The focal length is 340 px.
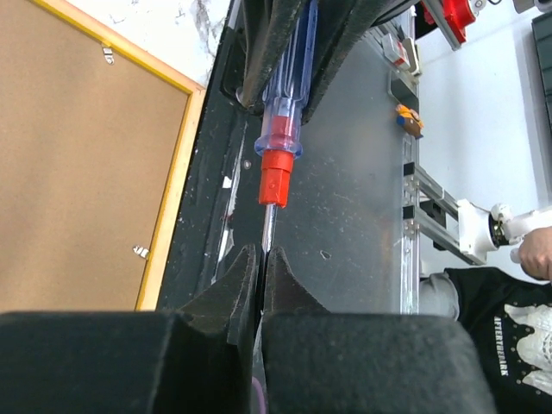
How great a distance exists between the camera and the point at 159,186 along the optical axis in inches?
14.14

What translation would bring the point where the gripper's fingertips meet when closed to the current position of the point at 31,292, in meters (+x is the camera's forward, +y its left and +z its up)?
(0.119, 0.192, -0.047)

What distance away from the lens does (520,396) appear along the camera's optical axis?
788 mm

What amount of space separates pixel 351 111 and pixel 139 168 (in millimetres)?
463

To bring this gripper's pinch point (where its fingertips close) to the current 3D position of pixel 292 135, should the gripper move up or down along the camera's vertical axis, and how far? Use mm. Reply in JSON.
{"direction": "up", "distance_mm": 50}

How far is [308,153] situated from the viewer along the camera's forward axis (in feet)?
1.828

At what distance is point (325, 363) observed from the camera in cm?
3.1

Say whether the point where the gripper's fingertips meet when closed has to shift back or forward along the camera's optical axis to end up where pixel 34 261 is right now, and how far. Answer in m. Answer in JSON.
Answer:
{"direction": "forward", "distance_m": 0.124}

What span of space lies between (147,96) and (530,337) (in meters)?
0.965

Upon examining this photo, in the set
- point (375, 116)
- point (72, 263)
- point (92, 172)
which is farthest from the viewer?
point (375, 116)

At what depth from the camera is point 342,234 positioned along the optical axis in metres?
0.589

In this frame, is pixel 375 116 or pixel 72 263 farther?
pixel 375 116

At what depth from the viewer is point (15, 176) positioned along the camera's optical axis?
274 mm

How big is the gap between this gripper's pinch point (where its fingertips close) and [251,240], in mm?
297

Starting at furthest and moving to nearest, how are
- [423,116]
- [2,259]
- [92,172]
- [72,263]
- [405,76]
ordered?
[423,116] > [405,76] > [92,172] > [72,263] > [2,259]

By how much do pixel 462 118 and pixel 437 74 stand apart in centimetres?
47.8

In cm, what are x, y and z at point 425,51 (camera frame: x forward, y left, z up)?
(269.2, -117.9, 128.5)

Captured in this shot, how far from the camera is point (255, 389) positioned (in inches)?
4.41

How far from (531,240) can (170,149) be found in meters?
0.874

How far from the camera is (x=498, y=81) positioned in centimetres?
225.2

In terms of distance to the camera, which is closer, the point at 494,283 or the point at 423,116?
the point at 494,283

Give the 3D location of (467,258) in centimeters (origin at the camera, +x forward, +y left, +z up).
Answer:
(92.7, -52.2, -13.0)

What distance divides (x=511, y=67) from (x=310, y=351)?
9.423 ft

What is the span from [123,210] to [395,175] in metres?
0.604

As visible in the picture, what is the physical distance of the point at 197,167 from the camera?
0.407 metres

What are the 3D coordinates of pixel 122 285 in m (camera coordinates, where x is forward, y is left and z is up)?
(0.316, 0.148, -0.069)

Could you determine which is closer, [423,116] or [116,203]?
[116,203]
